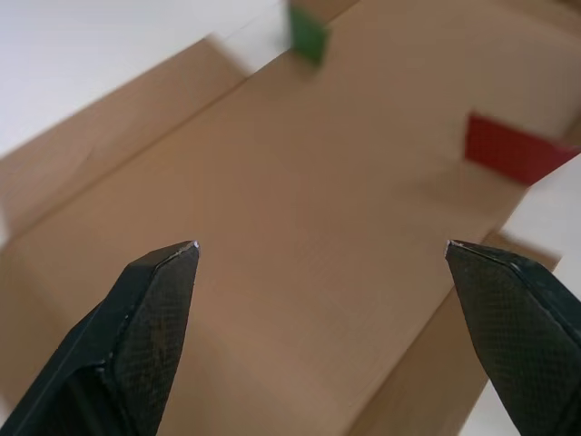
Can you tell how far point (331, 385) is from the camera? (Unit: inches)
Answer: about 6.7 inches
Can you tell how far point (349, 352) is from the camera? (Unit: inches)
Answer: about 7.0 inches
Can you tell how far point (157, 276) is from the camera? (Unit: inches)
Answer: about 2.8 inches
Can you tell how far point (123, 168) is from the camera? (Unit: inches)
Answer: about 9.3 inches
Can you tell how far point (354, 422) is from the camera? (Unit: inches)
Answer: about 6.4 inches
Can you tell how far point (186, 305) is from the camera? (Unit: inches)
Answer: about 3.6 inches
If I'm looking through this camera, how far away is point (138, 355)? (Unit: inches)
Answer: about 2.5 inches
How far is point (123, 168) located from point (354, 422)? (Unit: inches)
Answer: about 8.0 inches
